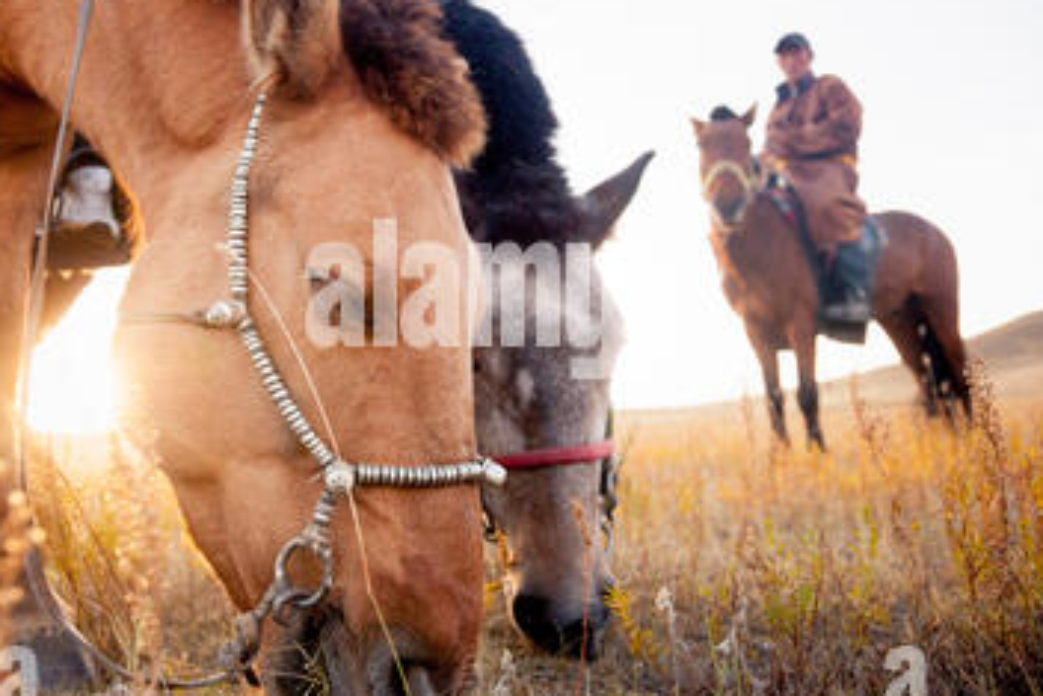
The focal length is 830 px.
- Compare the depth of the grazing horse at (531, 371) and the brown horse at (795, 285). Which is farther? Reply in plain English.
- Between the grazing horse at (531, 371) and the brown horse at (795, 285), the greater distance from the camera belongs to the brown horse.
- Could you figure out which of the bridle at (271, 383) and the man riding horse at (825, 182) is farther away? Reply in plain English.
- Of the two, the bridle at (271, 383) and the man riding horse at (825, 182), the farther is the man riding horse.
- The brown horse at (795, 285) from the bridle at (271, 383), distance? Reply in plain English.
- As the crow flies, the brown horse at (795, 285) to the bridle at (271, 383) is 2.97 m.
